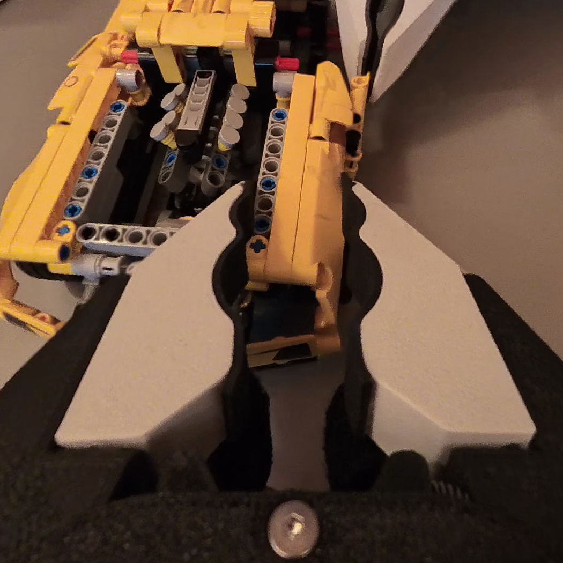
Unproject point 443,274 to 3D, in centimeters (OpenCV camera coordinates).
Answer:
(3.6, -0.2, 9.4)

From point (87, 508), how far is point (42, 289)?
15.6 cm

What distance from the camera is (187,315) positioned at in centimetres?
8.6

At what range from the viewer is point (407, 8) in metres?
0.16

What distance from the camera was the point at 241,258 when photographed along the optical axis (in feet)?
0.34

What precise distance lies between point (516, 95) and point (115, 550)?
0.25 metres

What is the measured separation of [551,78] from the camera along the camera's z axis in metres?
0.21

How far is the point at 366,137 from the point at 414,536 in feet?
0.62

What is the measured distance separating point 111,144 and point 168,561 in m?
0.14

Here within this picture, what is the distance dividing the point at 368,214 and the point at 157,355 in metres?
0.07

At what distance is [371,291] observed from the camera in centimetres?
10.5

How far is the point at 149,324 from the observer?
0.277 ft

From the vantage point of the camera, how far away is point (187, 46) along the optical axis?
0.488 ft

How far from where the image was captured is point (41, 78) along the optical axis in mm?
243

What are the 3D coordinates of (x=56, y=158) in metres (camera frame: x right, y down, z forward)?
(-0.079, -0.044, 0.153)

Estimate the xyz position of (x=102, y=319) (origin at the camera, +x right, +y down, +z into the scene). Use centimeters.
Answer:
(-3.4, 0.6, 8.6)

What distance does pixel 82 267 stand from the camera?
14.2cm
